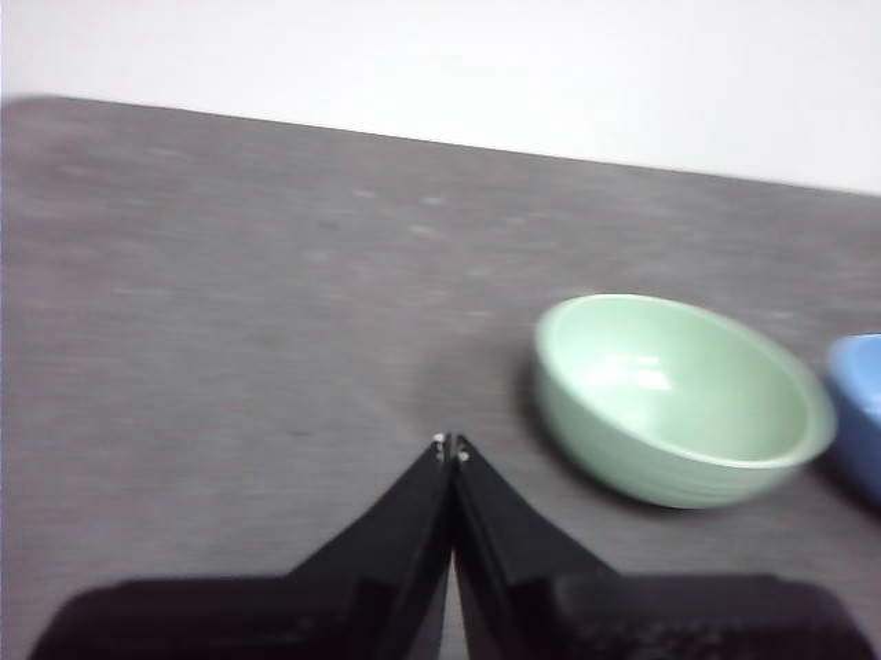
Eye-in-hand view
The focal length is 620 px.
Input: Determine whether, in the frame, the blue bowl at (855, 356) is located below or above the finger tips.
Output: Above.
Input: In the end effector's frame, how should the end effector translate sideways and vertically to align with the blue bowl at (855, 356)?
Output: Right: 23.4 cm, down: 7.0 cm.
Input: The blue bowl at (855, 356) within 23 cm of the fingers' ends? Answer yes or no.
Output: No.
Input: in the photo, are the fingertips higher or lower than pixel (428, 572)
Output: Higher.
